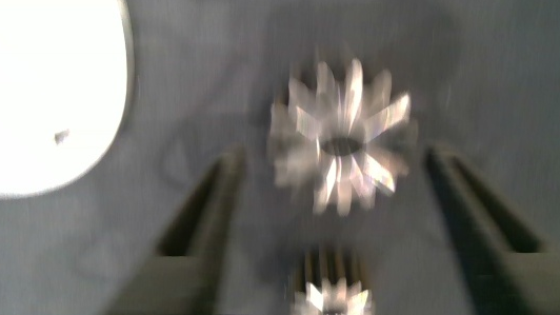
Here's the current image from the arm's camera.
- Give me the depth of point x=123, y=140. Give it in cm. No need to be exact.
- Approximately 15 cm
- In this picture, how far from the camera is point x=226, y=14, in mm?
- Approximately 124 mm
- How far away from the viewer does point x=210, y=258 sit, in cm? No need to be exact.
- Approximately 8 cm
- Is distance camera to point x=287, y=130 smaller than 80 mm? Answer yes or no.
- No
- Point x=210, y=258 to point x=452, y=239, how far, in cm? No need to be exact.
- Approximately 7 cm
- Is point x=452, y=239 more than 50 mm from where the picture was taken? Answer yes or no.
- Yes
